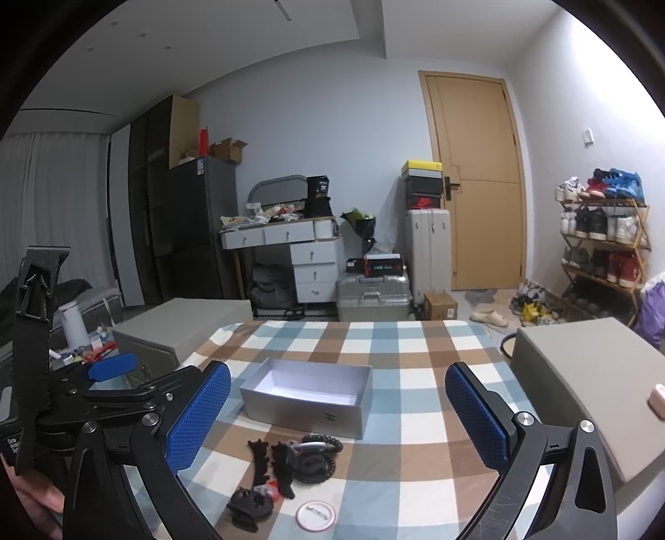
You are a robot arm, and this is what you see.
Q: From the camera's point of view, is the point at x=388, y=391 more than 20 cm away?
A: Yes.
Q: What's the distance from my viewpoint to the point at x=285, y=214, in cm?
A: 191.3 cm.
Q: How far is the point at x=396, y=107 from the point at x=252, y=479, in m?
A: 2.494 m.
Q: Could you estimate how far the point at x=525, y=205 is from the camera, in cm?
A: 182.3 cm.
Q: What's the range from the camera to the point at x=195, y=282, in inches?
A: 81.5 in.
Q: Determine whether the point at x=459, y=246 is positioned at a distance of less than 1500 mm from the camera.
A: No.
